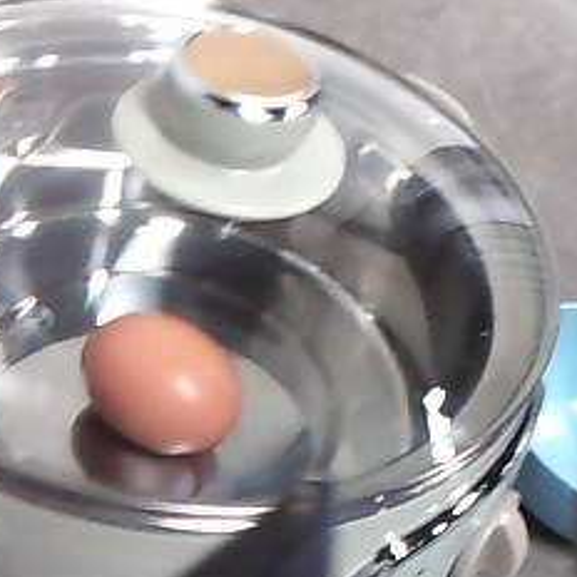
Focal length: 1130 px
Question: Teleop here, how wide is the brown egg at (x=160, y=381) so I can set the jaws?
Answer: Looks like 2.0 inches.

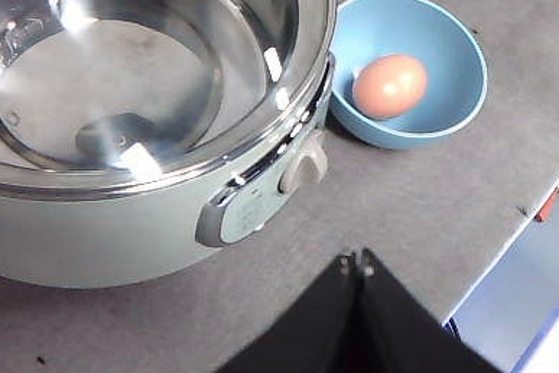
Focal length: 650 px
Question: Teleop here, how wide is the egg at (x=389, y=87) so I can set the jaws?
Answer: Looks like 2.0 inches.

